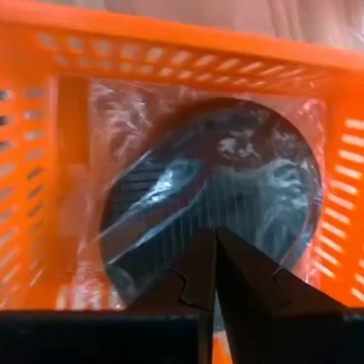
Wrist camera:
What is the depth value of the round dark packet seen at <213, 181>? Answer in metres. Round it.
0.13 metres

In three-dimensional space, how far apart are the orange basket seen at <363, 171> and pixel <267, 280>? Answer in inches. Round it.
4 inches

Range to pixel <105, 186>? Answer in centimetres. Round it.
14 centimetres

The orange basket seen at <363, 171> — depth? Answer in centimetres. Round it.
14 centimetres

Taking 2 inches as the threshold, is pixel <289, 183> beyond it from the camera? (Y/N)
Y

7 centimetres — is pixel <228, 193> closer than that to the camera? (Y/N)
N

